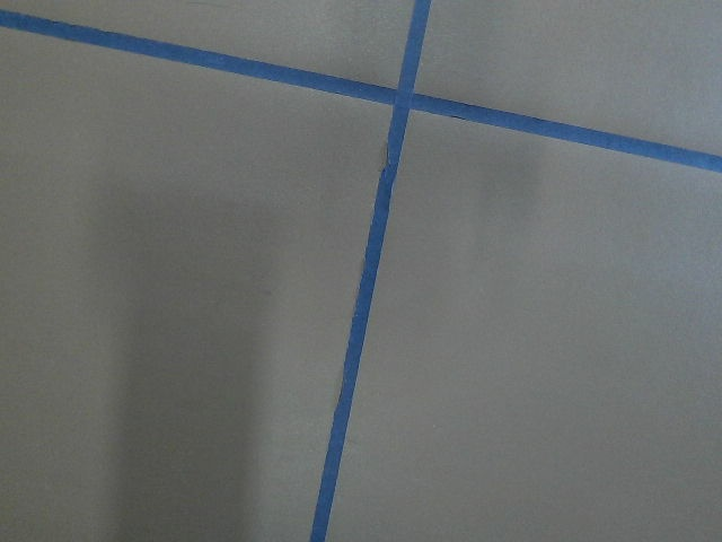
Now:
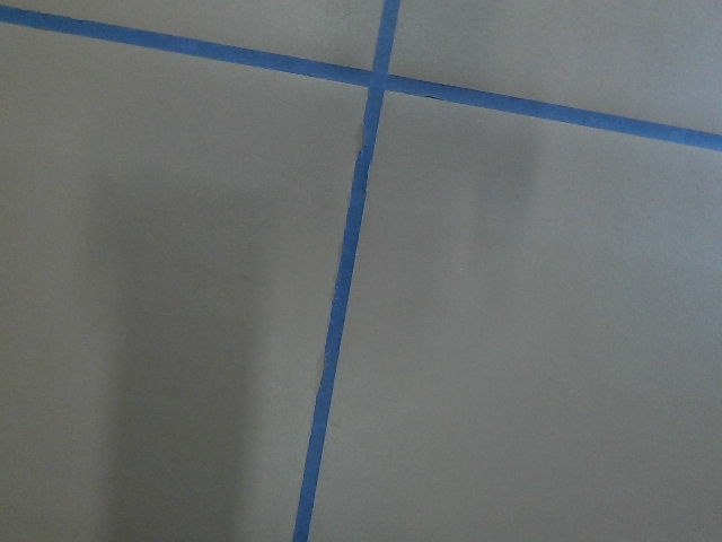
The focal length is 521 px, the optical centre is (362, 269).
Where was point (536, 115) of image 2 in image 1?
[559, 137]
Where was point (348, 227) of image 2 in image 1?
[369, 244]
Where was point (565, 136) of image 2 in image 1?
[587, 158]
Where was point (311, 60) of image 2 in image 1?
[338, 77]
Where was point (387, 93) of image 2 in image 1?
[412, 112]
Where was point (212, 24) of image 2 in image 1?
[240, 39]
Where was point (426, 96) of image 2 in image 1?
[451, 116]
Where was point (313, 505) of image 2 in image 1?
[328, 520]
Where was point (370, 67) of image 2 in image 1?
[396, 85]
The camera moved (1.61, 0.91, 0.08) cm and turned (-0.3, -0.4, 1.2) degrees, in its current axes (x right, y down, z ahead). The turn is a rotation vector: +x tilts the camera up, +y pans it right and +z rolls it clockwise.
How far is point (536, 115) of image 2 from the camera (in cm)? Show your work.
In image 1: (559, 137)
Lens distortion: small
Without the rotation = (559, 137) rotated by (0.3, 0.4, -1.2) degrees = (561, 130)
Disparity in x = 561 - 536 = 25 px
Pixels from centre = 561 - 362 = 199 px
Depth = (focal length * move right - pixels from centre * move ahead) / disparity = (521 * 1.61 - 199 * 0.08) / 25 = (838.81 - 15.92) / 25 = 822.89 / 25 = 32.9 cm
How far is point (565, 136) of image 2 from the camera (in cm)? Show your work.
In image 1: (587, 158)
Lens distortion: small
Without the rotation = (587, 158) rotated by (0.3, 0.4, -1.2) degrees = (589, 150)
Disparity in x = 589 - 565 = 24 px
Pixels from centre = 589 - 362 = 227 px
Depth = (focal length * move right - pixels from centre * move ahead) / disparity = (521 * 1.61 - 227 * 0.08) / 24 = (838.81 - 18.16) / 24 = 820.65 / 24 = 34.2 cm
